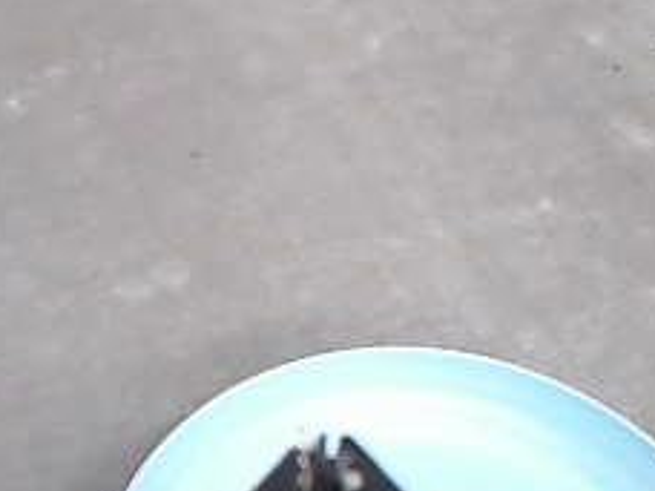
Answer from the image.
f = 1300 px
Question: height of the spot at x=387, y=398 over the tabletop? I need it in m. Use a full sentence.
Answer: Measured up from the tabletop, the spot at x=387, y=398 is at 0.016 metres.

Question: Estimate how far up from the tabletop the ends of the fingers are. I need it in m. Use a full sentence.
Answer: The fingertips are 0.253 metres off the tabletop.

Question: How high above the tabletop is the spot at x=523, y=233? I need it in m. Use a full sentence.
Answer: Measured up from the tabletop, the spot at x=523, y=233 is at 0.000 metres.

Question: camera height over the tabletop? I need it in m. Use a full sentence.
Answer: The lens's height over the tabletop is 0.359 metres.

